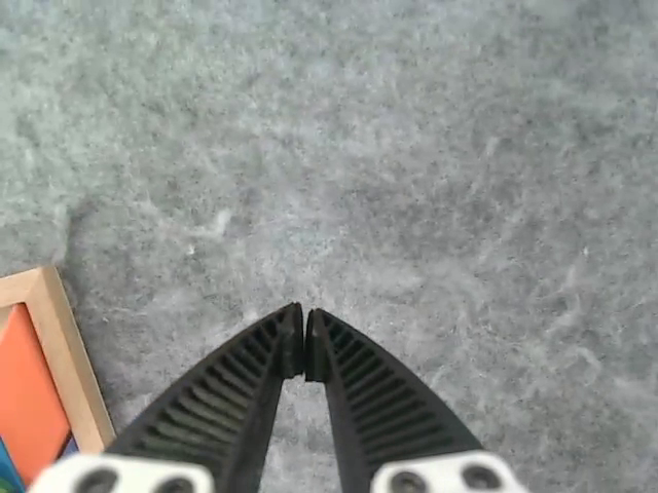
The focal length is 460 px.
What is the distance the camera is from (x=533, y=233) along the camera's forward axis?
0.17 metres

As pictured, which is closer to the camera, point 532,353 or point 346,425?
point 346,425

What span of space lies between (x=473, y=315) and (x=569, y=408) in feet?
0.17

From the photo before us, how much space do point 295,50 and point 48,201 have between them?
0.11 metres

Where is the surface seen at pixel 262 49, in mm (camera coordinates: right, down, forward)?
(-27, -70, 166)

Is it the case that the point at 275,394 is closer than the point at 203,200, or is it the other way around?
the point at 275,394

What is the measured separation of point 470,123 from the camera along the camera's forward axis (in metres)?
0.17

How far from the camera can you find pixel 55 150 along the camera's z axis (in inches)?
6.66

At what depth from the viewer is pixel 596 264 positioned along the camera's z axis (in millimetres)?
171

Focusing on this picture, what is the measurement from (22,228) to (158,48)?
8.3 cm

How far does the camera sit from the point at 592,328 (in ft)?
0.57

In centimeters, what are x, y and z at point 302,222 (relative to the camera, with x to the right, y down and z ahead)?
(-1.3, -0.9, 17.1)

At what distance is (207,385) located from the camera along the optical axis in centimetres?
9.6

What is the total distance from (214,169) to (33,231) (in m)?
0.07

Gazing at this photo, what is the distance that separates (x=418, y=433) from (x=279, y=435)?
0.352ft

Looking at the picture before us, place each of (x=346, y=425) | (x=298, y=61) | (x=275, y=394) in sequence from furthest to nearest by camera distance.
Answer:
(x=298, y=61) > (x=275, y=394) > (x=346, y=425)

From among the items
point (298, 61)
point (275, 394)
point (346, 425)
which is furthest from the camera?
point (298, 61)

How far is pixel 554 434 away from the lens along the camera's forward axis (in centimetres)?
17.8

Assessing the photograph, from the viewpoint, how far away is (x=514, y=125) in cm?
16.8

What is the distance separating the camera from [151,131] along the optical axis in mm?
168

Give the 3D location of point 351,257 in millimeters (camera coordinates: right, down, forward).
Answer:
(5, 4, 173)

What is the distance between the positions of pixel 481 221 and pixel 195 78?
0.12m
